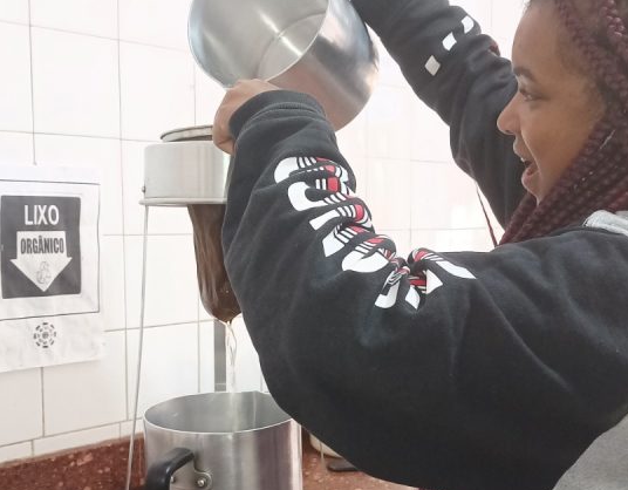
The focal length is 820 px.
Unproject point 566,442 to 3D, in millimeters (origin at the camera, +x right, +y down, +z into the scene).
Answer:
(166, 130, 534)

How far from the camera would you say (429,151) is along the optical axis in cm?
178

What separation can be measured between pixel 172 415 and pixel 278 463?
14cm

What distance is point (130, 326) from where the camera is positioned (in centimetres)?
121

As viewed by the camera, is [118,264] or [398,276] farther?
[118,264]

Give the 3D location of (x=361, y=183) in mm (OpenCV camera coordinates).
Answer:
(92, -118, 1619)

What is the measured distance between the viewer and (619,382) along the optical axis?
0.52 metres

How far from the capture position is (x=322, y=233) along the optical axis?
22.0 inches

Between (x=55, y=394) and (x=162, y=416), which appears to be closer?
(x=162, y=416)

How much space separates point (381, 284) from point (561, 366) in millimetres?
124

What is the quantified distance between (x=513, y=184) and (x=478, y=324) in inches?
17.6

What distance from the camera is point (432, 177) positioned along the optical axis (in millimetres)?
1796

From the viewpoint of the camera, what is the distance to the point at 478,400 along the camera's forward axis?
513 millimetres

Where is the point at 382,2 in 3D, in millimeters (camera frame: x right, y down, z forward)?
(83, -293, 1032)

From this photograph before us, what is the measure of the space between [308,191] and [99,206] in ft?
2.19

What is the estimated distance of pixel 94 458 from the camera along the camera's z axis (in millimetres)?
1147

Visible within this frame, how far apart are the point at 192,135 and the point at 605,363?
1.45 ft

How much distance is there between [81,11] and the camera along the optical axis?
1160mm

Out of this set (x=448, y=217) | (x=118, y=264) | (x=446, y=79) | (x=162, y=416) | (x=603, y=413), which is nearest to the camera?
(x=603, y=413)

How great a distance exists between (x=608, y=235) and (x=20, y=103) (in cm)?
82

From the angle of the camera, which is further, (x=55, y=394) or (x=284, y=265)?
(x=55, y=394)

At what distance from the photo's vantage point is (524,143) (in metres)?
0.70

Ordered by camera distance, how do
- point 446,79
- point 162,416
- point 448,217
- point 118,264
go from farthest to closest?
1. point 448,217
2. point 118,264
3. point 446,79
4. point 162,416
